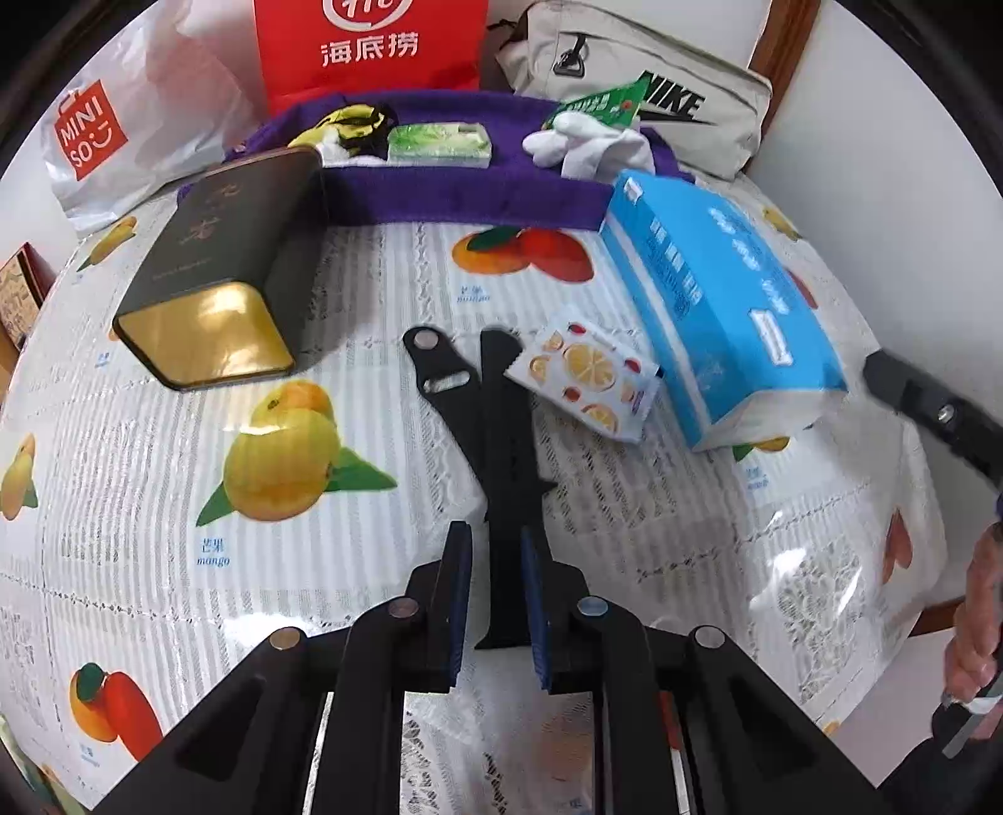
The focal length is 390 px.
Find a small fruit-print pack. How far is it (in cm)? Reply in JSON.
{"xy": [587, 377], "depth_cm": 16.6}
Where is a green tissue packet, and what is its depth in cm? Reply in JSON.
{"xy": [439, 141], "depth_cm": 21.2}
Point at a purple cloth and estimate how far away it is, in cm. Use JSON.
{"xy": [471, 189], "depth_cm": 19.3}
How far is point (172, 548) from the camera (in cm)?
11.5
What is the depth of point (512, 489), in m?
0.143
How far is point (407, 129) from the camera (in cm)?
21.9
